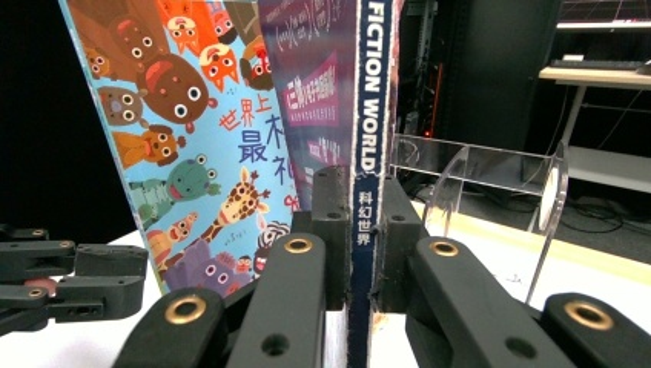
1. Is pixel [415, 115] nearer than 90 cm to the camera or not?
Nope.
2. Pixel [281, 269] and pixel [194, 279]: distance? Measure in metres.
0.226 m.
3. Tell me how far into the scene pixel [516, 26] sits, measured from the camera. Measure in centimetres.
141.8 cm.
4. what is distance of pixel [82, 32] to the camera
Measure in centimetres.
18.2 cm.
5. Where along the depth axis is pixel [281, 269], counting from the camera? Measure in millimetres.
63 mm.
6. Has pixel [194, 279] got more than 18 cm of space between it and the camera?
Yep.
